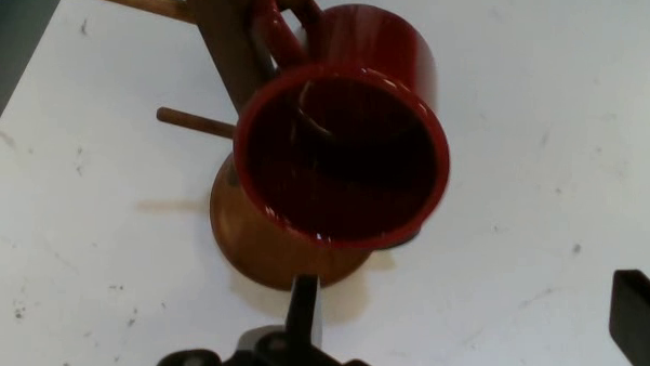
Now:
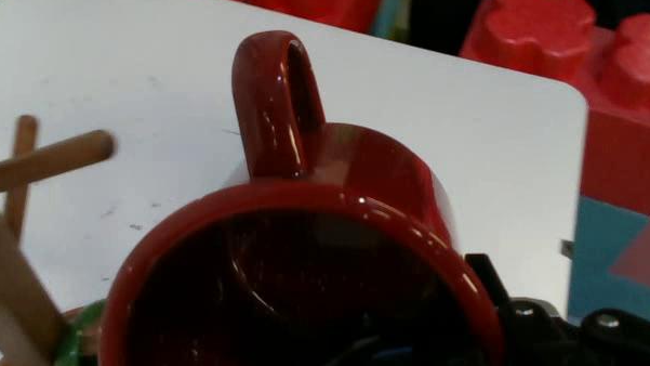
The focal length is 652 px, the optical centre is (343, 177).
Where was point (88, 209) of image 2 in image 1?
hidden
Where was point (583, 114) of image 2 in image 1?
out of view
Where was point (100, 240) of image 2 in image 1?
hidden
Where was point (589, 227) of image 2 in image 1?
out of view
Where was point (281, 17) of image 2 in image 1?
out of view
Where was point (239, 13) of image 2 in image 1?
out of view
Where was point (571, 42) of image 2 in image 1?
out of view
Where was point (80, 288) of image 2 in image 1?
hidden
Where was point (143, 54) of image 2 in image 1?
out of view
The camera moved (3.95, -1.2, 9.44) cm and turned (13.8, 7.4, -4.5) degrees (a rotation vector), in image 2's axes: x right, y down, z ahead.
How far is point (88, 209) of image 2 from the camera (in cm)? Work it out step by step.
Same point in image 1: hidden, so can't triangulate
Depth: about 50.6 cm
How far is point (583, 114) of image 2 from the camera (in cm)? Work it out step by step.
Same point in image 1: out of view, so can't triangulate
Depth: about 60.1 cm
